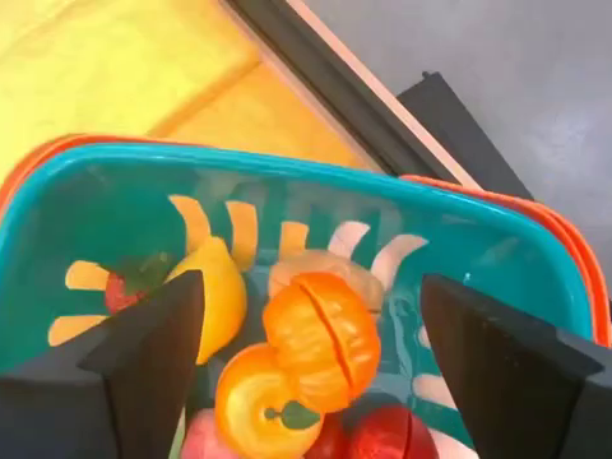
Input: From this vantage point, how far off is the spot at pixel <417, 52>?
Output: Maybe 117.6 centimetres.
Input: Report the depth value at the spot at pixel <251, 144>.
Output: The camera is 24.2 centimetres from the spot at pixel <251, 144>.
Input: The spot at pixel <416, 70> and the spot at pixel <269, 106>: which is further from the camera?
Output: Farther: the spot at pixel <416, 70>
